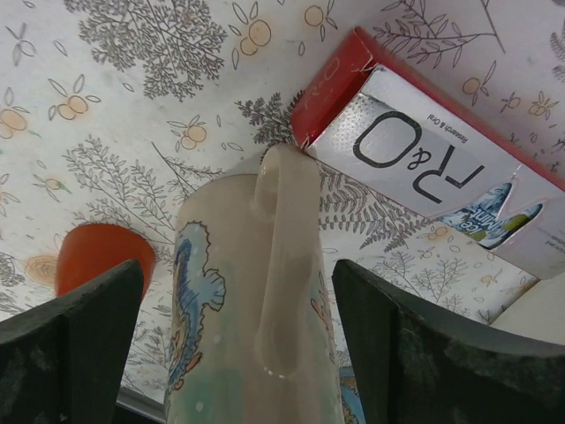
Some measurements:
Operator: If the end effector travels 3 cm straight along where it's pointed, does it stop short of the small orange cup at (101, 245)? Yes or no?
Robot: yes
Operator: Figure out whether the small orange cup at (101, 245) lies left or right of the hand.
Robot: left
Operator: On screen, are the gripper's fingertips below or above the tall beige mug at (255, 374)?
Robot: above
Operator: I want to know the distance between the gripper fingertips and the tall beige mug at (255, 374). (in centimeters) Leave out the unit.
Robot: 4.3
